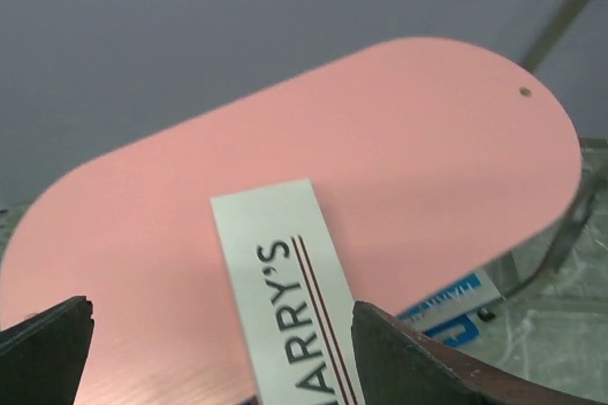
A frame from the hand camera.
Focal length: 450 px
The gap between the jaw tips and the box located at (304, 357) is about seven centimetres.
